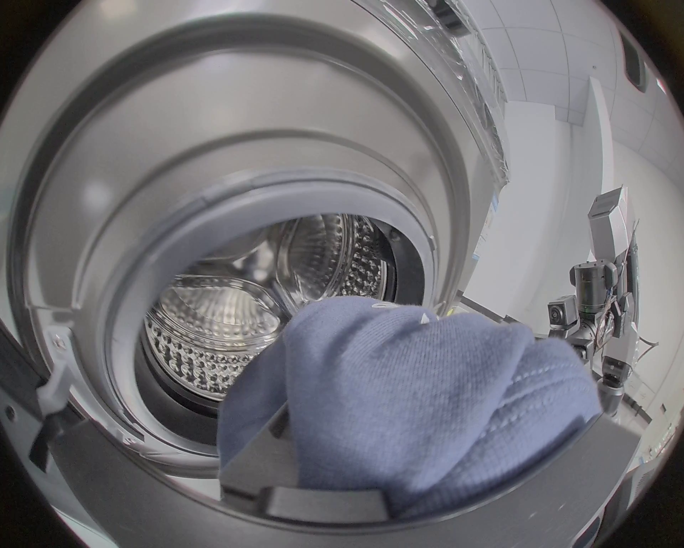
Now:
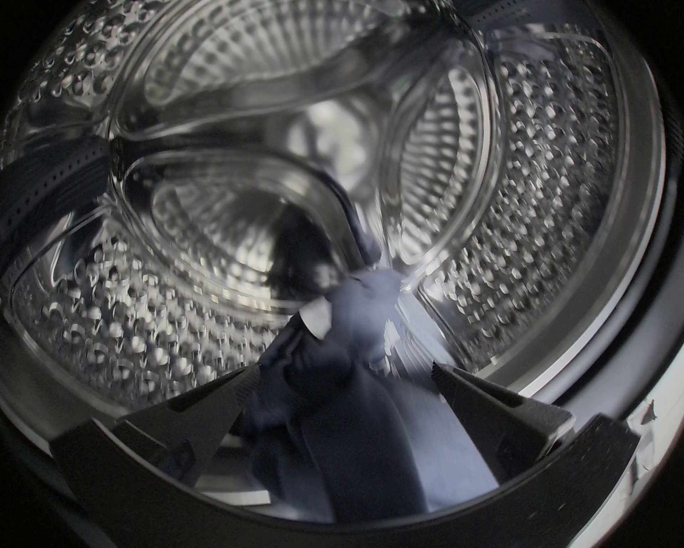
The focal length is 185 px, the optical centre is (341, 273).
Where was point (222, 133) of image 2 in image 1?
[201, 264]
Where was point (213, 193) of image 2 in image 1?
[200, 291]
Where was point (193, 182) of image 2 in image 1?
[191, 287]
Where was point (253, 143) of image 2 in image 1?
[217, 267]
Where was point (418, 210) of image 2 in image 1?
[309, 277]
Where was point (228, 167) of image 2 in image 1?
[206, 279]
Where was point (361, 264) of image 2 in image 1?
[282, 312]
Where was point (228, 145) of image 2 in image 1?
[205, 269]
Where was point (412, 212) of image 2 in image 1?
[305, 279]
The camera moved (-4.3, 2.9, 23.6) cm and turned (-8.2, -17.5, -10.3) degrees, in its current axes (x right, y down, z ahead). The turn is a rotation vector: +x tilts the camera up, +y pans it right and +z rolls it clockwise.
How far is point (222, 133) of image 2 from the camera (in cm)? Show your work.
Match in image 1: (201, 264)
Lens distortion: too large to triangulate
Estimated depth: about 13.4 cm
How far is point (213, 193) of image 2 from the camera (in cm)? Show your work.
Match in image 1: (200, 291)
Lens distortion: too large to triangulate
Estimated depth: about 17.0 cm
